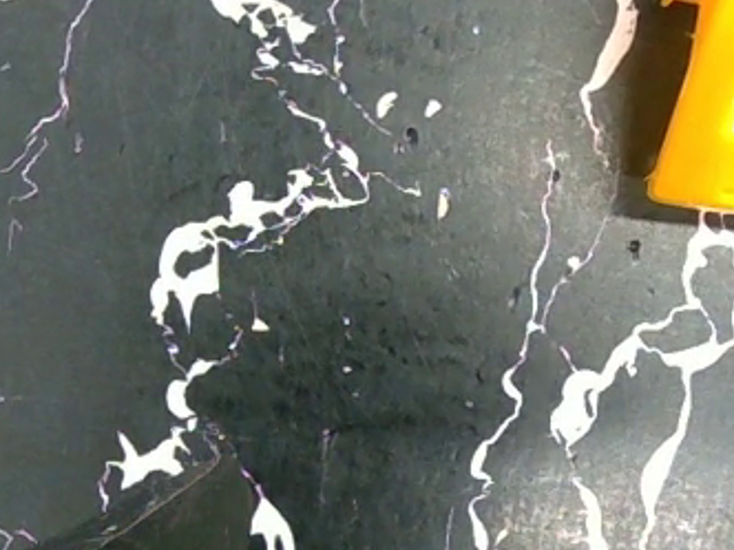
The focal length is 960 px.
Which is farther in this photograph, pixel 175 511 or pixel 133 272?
pixel 133 272

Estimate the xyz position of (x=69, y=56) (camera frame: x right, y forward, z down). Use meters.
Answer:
(-0.071, 0.258, -0.053)

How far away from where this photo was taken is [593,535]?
248 millimetres

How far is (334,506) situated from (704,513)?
0.10 m

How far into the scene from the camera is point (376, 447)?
0.25m

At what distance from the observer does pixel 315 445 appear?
0.26 meters

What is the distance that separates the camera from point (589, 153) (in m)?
0.25

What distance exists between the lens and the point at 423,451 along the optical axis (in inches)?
9.91

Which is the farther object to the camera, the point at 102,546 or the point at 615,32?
the point at 615,32

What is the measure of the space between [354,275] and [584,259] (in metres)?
0.06

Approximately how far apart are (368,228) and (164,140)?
5.5 centimetres

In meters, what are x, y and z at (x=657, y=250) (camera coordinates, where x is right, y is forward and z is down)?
(0.076, 0.244, -0.007)

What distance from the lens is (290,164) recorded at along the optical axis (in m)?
0.25

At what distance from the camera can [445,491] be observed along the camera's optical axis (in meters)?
0.25

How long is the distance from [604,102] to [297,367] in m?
0.10

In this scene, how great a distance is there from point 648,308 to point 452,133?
2.68 inches

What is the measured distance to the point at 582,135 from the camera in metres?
0.25

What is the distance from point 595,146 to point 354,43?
2.60 inches

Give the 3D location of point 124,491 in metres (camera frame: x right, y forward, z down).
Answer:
(-0.062, 0.260, 0.057)

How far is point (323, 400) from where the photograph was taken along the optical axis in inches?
10.01

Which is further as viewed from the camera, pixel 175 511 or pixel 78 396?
pixel 78 396
